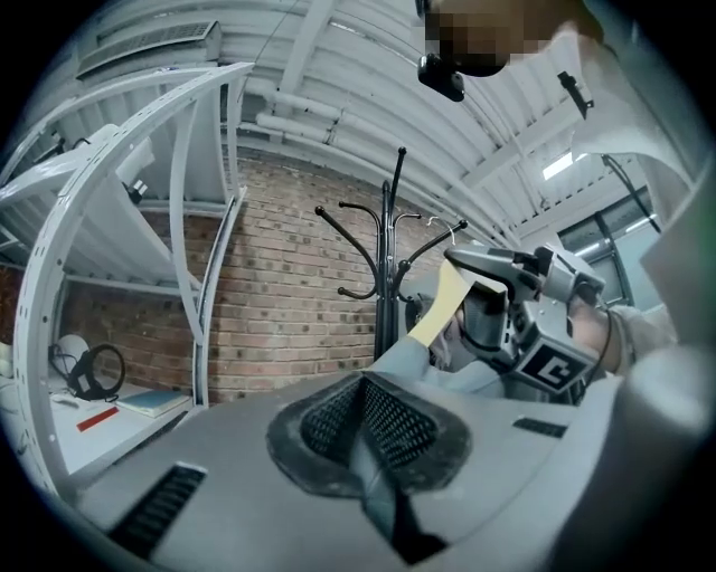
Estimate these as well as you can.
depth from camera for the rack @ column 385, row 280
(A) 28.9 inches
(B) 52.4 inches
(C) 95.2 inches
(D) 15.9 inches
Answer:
D
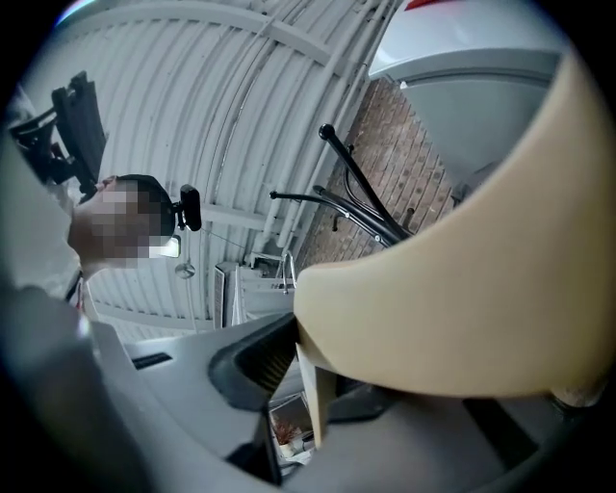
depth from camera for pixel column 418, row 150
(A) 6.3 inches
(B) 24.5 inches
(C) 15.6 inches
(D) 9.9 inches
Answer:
B
